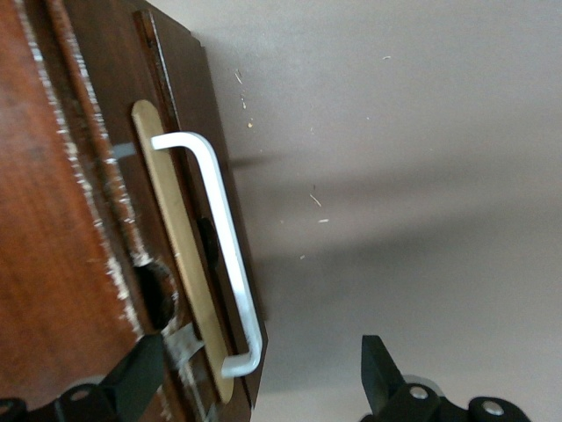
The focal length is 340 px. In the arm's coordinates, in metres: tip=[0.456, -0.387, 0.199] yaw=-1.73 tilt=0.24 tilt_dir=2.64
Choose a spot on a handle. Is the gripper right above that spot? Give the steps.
Handle: pixel (239, 365)
Going straight down, the gripper lands at: (289, 212)
Gap right in the image ≈ -0.024 m
Gap up in the image ≈ -0.052 m
Image right, in the arm's axes = (cos(yaw), sin(yaw)) = (cos(-1.73), sin(-1.73)) = (-0.159, -0.987)
Image up, in the arm's axes = (-sin(yaw), cos(yaw)) = (0.987, -0.159)
Move = gap right × image right + gap up × image up = -0.024 × (-0.159, -0.987) + (-0.052) × (0.987, -0.159) = (-0.048, 0.032) m
New position = tip + move = (0.456, -0.387) + (-0.048, 0.032) = (0.408, -0.355) m
Distance to move = √((-0.048)² + 0.032²) = 0.058 m
Lined up (within 0.02 m)? 0.058 ≥ 0.02, so no
